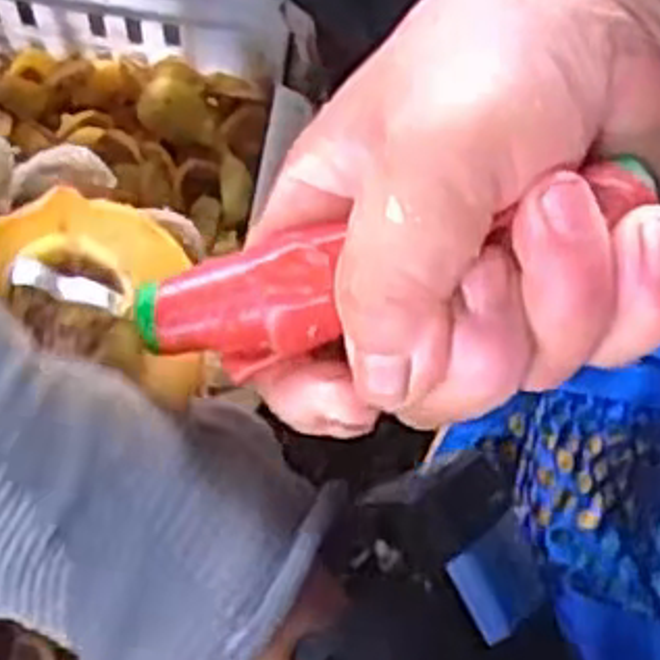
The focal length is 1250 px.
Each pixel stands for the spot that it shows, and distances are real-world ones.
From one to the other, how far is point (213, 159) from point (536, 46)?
360 millimetres

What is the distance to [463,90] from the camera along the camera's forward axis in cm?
22.6

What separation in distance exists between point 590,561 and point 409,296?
0.111m

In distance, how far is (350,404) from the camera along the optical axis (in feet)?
0.806

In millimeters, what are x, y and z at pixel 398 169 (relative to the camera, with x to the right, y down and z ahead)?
(13, -29, 227)

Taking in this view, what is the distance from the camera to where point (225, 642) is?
247mm

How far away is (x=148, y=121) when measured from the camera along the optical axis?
570 millimetres

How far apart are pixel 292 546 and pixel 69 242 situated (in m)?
0.077

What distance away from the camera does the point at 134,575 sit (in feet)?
0.810

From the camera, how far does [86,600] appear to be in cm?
24.8

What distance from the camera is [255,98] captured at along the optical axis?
58.9 cm

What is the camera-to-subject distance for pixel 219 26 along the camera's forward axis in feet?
1.780

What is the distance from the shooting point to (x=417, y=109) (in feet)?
0.749

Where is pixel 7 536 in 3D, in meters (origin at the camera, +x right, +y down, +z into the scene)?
(-0.061, 0.039, 0.242)

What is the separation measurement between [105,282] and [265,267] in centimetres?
3.6

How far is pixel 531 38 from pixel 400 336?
0.199ft

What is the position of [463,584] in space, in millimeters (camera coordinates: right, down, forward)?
(30, 56, 293)

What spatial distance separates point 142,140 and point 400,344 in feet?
1.211
